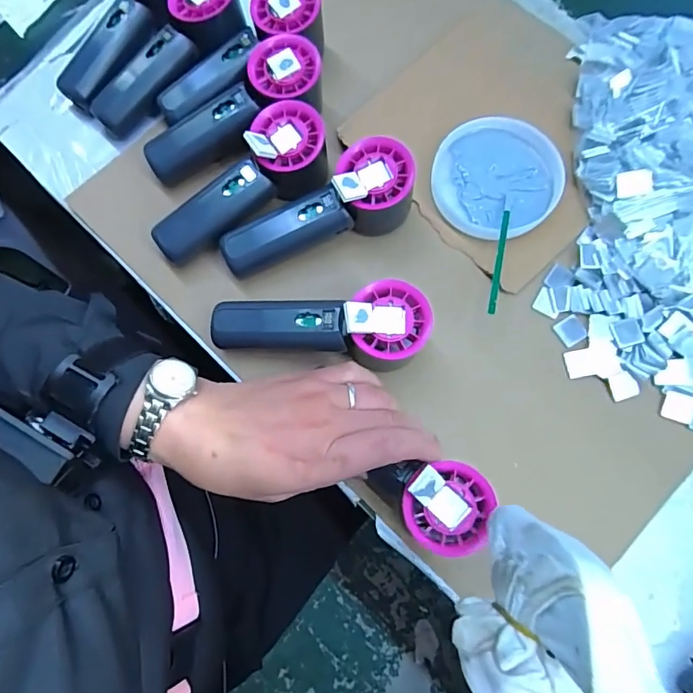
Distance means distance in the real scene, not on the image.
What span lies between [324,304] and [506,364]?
148mm

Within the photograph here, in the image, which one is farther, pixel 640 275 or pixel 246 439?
pixel 640 275

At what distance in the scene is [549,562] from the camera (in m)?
0.211

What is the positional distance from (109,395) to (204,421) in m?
0.057

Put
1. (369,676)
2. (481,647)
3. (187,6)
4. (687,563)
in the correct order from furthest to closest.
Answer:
(369,676) → (187,6) → (687,563) → (481,647)

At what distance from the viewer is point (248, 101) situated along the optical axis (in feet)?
1.270

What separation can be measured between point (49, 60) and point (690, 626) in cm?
69.8

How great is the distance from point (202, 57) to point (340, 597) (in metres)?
0.978

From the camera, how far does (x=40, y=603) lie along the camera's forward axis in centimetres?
18.0

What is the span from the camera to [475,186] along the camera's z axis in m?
0.410

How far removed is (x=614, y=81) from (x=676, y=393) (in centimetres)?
26.2

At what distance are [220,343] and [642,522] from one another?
0.330 meters

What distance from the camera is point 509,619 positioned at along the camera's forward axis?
21.6 centimetres

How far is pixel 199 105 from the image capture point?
0.394 meters

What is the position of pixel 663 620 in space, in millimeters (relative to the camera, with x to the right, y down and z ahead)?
(217, 189, 335)

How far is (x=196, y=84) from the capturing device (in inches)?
15.69

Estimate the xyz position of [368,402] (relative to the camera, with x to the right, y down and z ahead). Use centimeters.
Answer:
(1.3, 3.6, 30.3)

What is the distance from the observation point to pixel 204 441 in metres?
0.271

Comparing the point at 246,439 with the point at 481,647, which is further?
the point at 246,439

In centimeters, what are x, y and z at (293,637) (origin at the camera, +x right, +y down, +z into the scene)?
(-11.3, 61.1, 96.8)

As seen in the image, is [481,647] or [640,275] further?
[640,275]

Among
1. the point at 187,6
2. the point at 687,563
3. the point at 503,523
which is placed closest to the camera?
the point at 503,523

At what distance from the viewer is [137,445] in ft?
0.879
